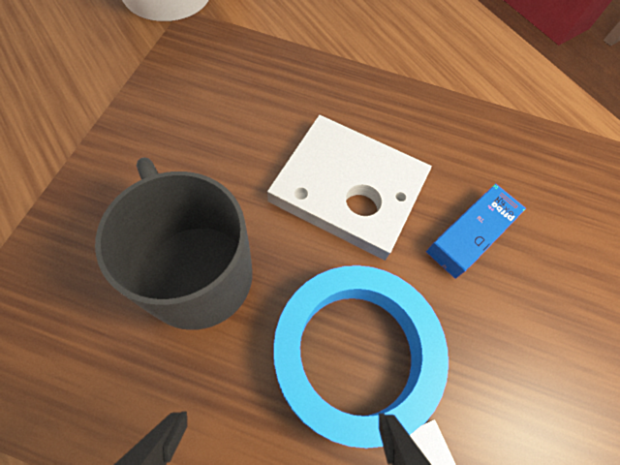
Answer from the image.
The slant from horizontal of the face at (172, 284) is 0°.
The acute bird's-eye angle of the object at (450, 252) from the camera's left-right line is 43°.
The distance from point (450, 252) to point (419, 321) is 58 mm.
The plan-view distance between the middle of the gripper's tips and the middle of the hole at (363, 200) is 158 mm.
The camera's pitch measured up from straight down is 25°.
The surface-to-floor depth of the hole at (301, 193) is 7 mm.
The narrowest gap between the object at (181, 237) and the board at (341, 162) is 38 mm.
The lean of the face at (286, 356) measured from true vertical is 90°.
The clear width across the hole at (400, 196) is 9 mm.
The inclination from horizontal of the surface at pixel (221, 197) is 89°.
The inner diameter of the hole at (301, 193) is 11 mm.
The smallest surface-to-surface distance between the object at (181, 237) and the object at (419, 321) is 29 mm.
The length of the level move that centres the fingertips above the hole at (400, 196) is 173 mm.
